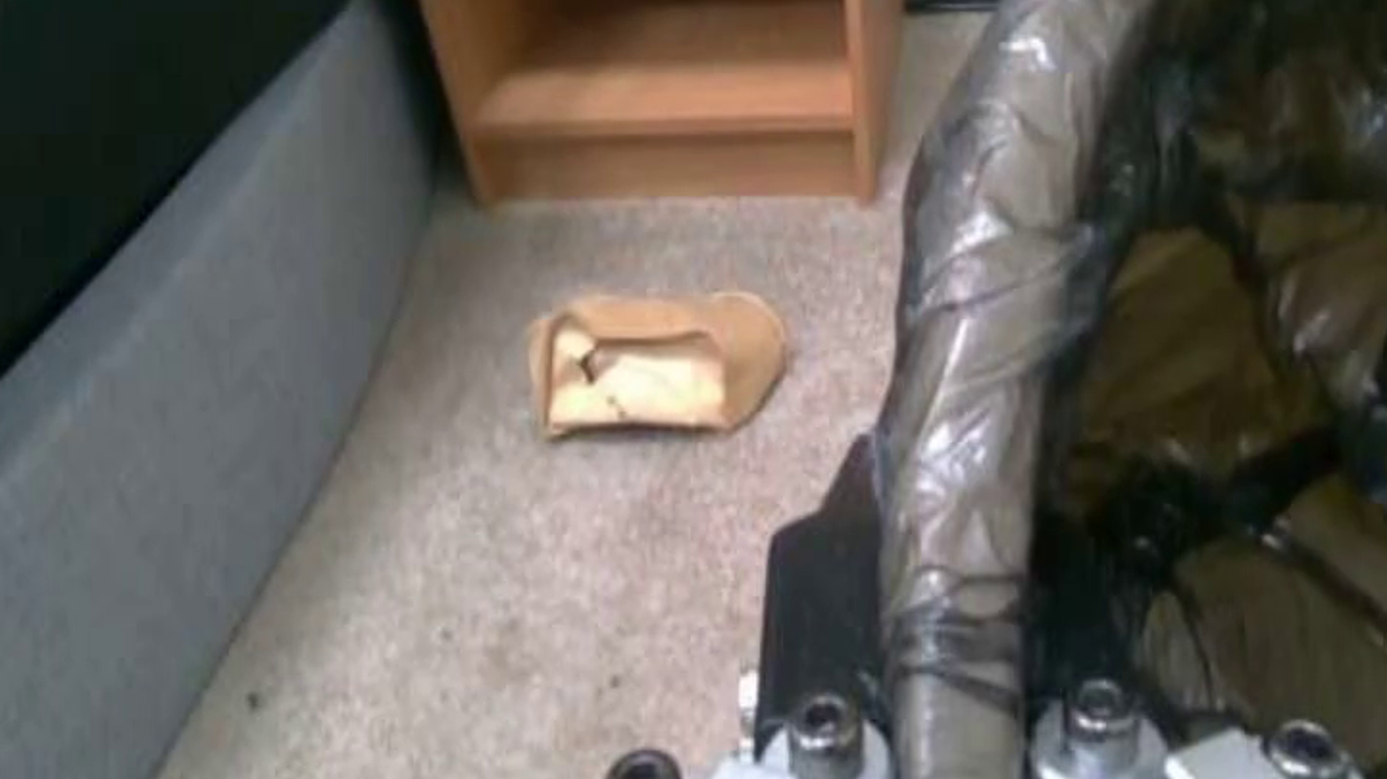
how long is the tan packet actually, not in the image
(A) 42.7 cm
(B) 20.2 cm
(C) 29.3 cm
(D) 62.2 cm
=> B
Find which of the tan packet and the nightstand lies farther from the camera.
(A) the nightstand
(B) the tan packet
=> A
